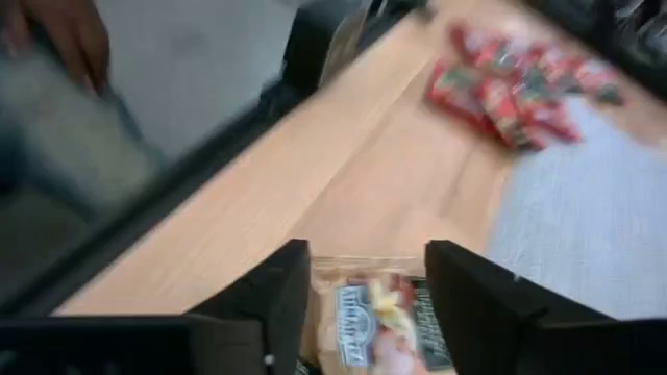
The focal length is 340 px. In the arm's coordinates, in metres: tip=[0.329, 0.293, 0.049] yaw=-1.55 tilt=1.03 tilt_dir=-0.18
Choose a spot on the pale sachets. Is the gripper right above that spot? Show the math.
Pale sachets: pixel (377, 324)
Going straight down, the gripper lands at: (326, 290)
Offset right in the image ≈ 0.023 m
Offset up in the image ≈ -0.011 m
Image right, in the arm's axes = (cos(yaw), sin(yaw)) = (cos(-1.55), sin(-1.55)) = (0.021, -1.000)
Image up, in the arm's axes = (-sin(yaw), cos(yaw)) = (1.000, 0.021)
Move = offset right × image right + offset up × image up = 0.023 × (0.021, -1.000) + (-0.011) × (1.000, 0.021) = (-0.011, -0.023) m
Goal = tip + move = (0.329, 0.293) + (-0.011, -0.023) = (0.318, 0.270) m
Length of the move = √((-0.011)² + (-0.023)²) = 0.025 m
Lined up (within 0.02 m)? 0.025 ≥ 0.02, so no
